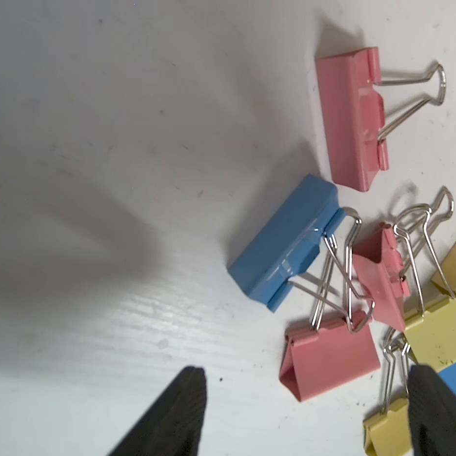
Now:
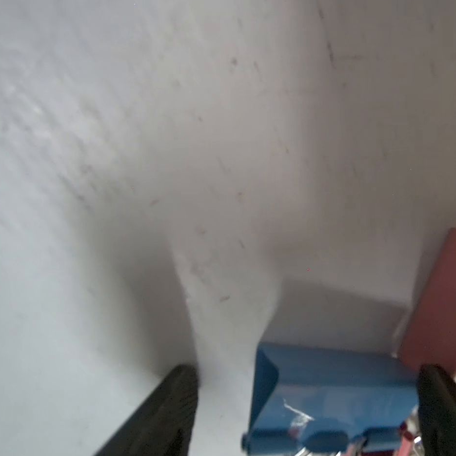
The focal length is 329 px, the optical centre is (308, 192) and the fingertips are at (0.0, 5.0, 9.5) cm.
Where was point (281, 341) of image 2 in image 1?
[262, 225]
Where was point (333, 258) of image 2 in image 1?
[256, 126]
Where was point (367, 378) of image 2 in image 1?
[310, 209]
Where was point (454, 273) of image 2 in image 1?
[333, 92]
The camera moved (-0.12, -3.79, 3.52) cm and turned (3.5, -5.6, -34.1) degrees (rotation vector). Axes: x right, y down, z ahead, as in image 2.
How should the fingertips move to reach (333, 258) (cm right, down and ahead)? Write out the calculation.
In image 1: (256, 126)
Lens distortion: small
Corrected for the turn = (256, 126) rotated by (-3.5, 5.6, 34.1) degrees = (326, 138)
Shift in y = 138 - 258 = -120 px
Pixels from centre = 138 - 192 = -54 px
Depth = (focal length * move down - pixels from centre * move ahead) / shift = (329 * (-3.79) - (-54) * 3.52) / (-120) = (-1246.91 - (-190.08)) / (-120) = -1056.83 / (-120) = 8.8 cm
Right of the camera = (x - centre x) * depth / focal length = (333 - 308) * 8.8 / 329 = 0.7 cm
Down from the camera = (y - centre y) * depth / focal length = (258 - 192) * 8.8 / 329 = 1.8 cm
From the fingertips = (right, down, depth) - fingertips = (0.7, 1.8, 8.8) - (0.0, 5.0, 9.5) = (0.7, -3.2, -0.7) cm
Would the fingertips close on that exact spot? no
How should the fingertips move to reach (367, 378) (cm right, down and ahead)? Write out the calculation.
In image 1: (310, 209)
Lens distortion: small
Corrected for the turn = (310, 209) rotated by (-3.5, 5.6, 34.1) degrees = (325, 236)
Shift in y = 236 - 378 = -142 px
Pixels from centre = 236 - 192 = 44 px
Depth = (focal length * move down - pixels from centre * move ahead) / shift = (329 * (-3.79) - 44 * 3.52) / (-142) = (-1246.91 - 154.88) / (-142) = -1401.79 / (-142) = 9.9 cm
Right of the camera ≈ 1.8 cm
Down from the camera ≈ 5.2 cm
From the fingertips = (right, down, depth) - fingertips = (1.8, 5.2, 9.9) - (0.0, 5.0, 9.5) = (1.8, 0.2, 0.4) cm
Would the fingertips close on that exact spot? yes
